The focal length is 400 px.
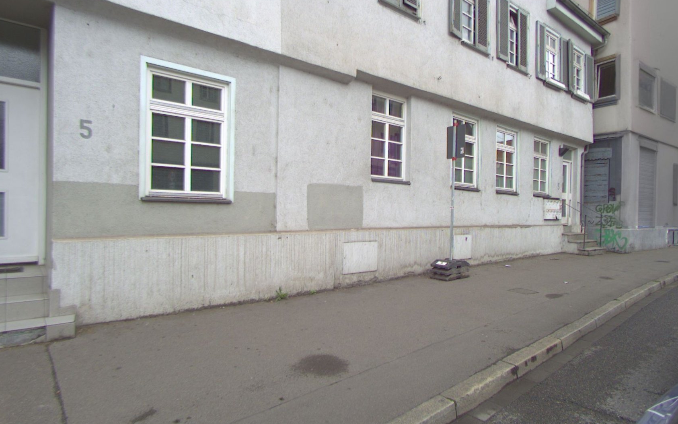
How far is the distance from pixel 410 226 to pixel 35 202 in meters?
6.00

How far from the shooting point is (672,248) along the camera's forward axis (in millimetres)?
13960

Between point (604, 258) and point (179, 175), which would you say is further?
point (604, 258)

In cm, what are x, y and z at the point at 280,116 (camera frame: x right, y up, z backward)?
(-89, 139, -606)

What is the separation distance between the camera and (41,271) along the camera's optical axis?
461 cm

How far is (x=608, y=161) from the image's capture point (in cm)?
1384

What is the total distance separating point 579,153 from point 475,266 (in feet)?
24.1

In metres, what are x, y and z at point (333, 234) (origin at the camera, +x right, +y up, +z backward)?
(-0.10, -0.35, -6.54)

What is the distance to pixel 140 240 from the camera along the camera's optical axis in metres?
4.72

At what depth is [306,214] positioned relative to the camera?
6.38 meters

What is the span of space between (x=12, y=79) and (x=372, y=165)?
5.56 m

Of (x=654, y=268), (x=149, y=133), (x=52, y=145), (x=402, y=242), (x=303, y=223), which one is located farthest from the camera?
(x=654, y=268)

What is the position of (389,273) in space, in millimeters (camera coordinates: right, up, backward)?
(942, -1114, -7458)

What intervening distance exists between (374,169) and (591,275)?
16.7 feet

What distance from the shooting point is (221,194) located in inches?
221

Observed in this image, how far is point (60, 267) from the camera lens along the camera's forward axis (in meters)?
4.20

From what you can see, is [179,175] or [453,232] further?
[453,232]

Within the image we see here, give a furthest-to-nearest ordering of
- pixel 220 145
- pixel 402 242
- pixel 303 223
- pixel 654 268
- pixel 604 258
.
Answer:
pixel 604 258 → pixel 654 268 → pixel 402 242 → pixel 303 223 → pixel 220 145

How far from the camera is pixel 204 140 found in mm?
5433

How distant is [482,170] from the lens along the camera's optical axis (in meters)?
9.76

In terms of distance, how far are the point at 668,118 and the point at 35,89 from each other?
60.2ft

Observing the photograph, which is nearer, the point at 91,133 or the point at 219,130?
the point at 91,133

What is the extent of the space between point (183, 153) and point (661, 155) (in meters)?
16.1
